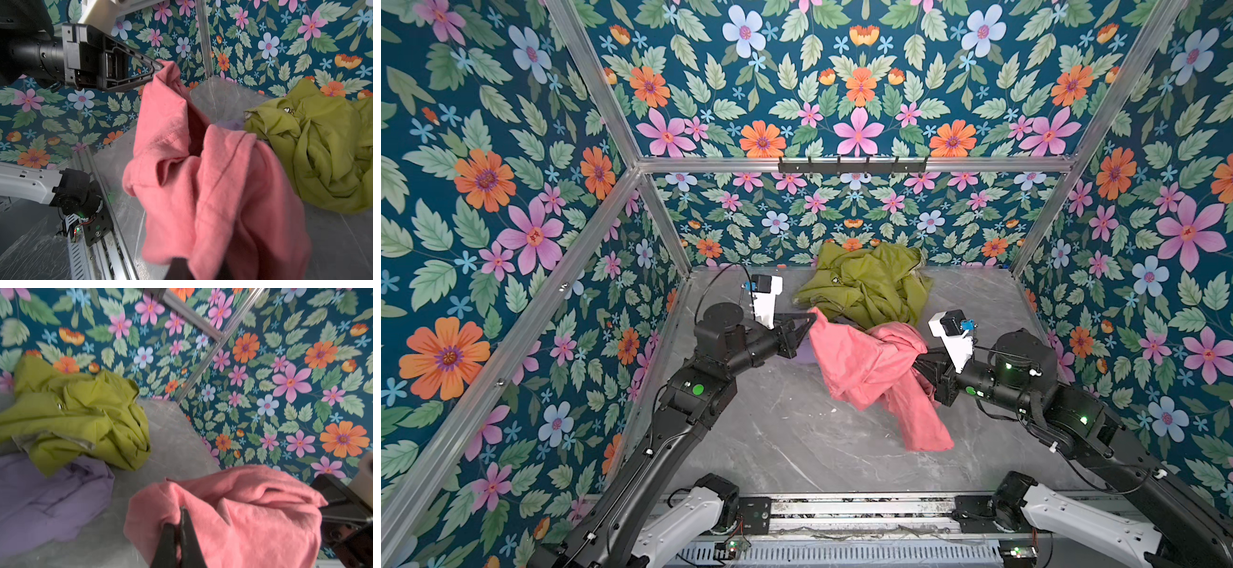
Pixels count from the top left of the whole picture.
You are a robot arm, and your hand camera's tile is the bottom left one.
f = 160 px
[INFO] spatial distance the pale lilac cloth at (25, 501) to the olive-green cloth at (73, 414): 17.9cm
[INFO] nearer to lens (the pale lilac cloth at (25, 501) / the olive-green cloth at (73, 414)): the pale lilac cloth
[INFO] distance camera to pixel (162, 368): 74.9cm
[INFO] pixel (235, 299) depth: 68.0cm
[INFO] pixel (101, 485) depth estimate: 38.1cm
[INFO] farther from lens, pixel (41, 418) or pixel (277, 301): pixel (277, 301)
